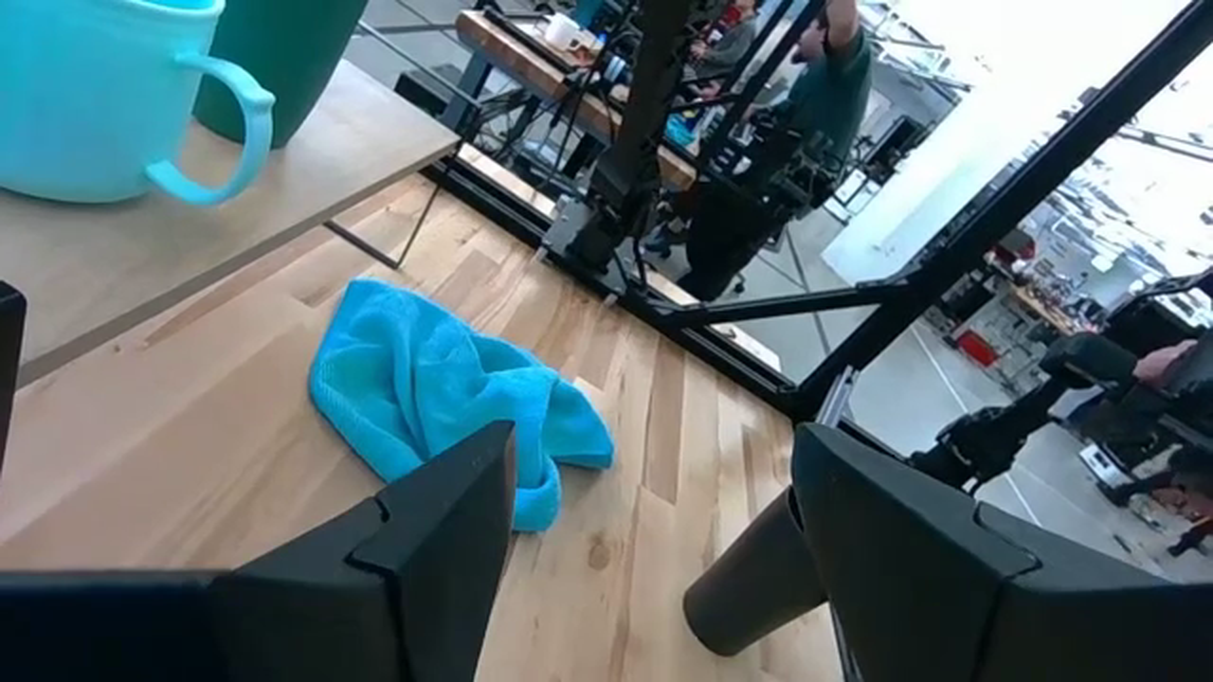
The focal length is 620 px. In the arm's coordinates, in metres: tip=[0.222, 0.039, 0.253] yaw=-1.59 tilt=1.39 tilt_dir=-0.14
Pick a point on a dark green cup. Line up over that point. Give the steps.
Dark green cup: at (285, 36)
Going straight down, the gripper lands: below the image
Error right in the image ≈ -0.167 m
Error up in the image ≈ 0.254 m
Image right, in the arm's axes = (cos(yaw), sin(yaw)) = (cos(-1.59), sin(-1.59)) = (-0.019, -1.000)
Image up, in the arm's axes = (-sin(yaw), cos(yaw)) = (1.000, -0.019)
Move = error right × image right + error up × image up = -0.167 × (-0.019, -1.000) + 0.254 × (1.000, -0.019) = (0.257, 0.162) m
Goal = tip + move = (0.222, 0.039) + (0.257, 0.162) = (0.479, 0.201) m
Length of the move = √(0.257² + 0.162²) = 0.304 m
Already lined up (within 0.02 m)? 0.304 ≥ 0.02, so no
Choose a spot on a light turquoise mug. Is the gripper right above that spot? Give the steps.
Light turquoise mug: at (107, 63)
Going straight down, the gripper lands: below the image
Error right in the image ≈ -0.176 m
Error up in the image ≈ 0.141 m
Image right, in the arm's axes = (cos(yaw), sin(yaw)) = (cos(-1.59), sin(-1.59)) = (-0.019, -1.000)
Image up, in the arm's axes = (-sin(yaw), cos(yaw)) = (1.000, -0.019)
Move = error right × image right + error up × image up = -0.176 × (-0.019, -1.000) + 0.141 × (1.000, -0.019) = (0.144, 0.173) m
Goal = tip + move = (0.222, 0.039) + (0.144, 0.173) = (0.366, 0.212) m
Length of the move = √(0.144² + 0.173²) = 0.225 m
Lined up (within 0.02 m)? 0.225 ≥ 0.02, so no
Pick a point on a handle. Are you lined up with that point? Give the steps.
Handle: at (254, 97)
Going straight down, the gripper lands: below the image
Error right in the image ≈ -0.136 m
Error up in the image ≈ 0.155 m
Image right, in the arm's axes = (cos(yaw), sin(yaw)) = (cos(-1.59), sin(-1.59)) = (-0.019, -1.000)
Image up, in the arm's axes = (-sin(yaw), cos(yaw)) = (1.000, -0.019)
Move = error right × image right + error up × image up = -0.136 × (-0.019, -1.000) + 0.155 × (1.000, -0.019) = (0.158, 0.133) m
Goal = tip + move = (0.222, 0.039) + (0.158, 0.133) = (0.380, 0.172) m
Length of the move = √(0.158² + 0.133²) = 0.207 m
Lined up (within 0.02 m)? 0.207 ≥ 0.02, so no
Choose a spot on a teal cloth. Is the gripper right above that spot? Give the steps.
Teal cloth: at (419, 379)
Going straight down, the gripper lands: below the image
Error right in the image ≈ -0.026 m
Error up in the image ≈ 0.284 m
Image right, in the arm's axes = (cos(yaw), sin(yaw)) = (cos(-1.59), sin(-1.59)) = (-0.019, -1.000)
Image up, in the arm's axes = (-sin(yaw), cos(yaw)) = (1.000, -0.019)
Move = error right × image right + error up × image up = -0.026 × (-0.019, -1.000) + 0.284 × (1.000, -0.019) = (0.284, 0.021) m
Goal = tip + move = (0.222, 0.039) + (0.284, 0.021) = (0.506, 0.060) m
Length of the move = √(0.284² + 0.021²) = 0.285 m
Lined up (within 0.02 m)? 0.285 ≥ 0.02, so no
